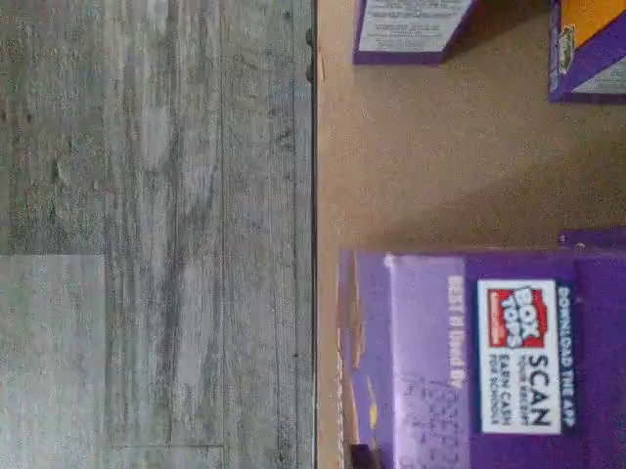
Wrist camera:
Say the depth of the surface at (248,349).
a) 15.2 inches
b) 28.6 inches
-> a
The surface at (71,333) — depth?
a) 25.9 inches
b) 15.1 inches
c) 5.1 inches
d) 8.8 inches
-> b
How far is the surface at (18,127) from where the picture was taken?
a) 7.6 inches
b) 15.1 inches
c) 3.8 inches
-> b
